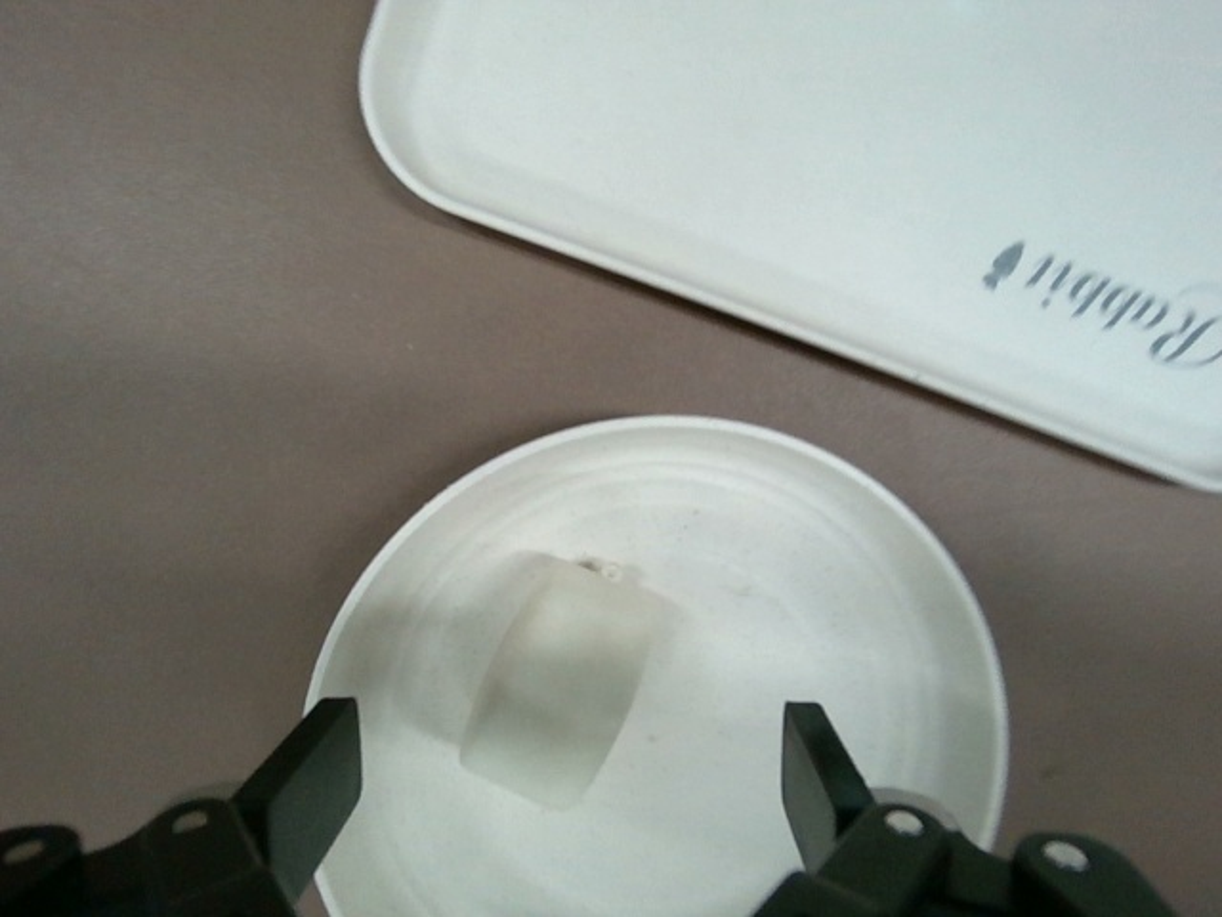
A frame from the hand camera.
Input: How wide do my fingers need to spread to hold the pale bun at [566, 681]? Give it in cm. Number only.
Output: 4.2
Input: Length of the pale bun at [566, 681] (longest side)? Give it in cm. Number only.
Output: 6.6
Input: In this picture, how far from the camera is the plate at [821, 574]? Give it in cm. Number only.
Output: 21.9
